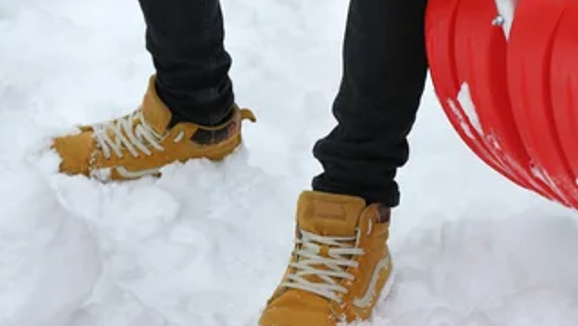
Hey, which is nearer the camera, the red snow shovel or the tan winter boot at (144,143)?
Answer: The red snow shovel.
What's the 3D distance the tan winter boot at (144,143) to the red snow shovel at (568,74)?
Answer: Looks like 0.92 m.
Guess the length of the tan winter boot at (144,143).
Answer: Roughly 0.33 m.
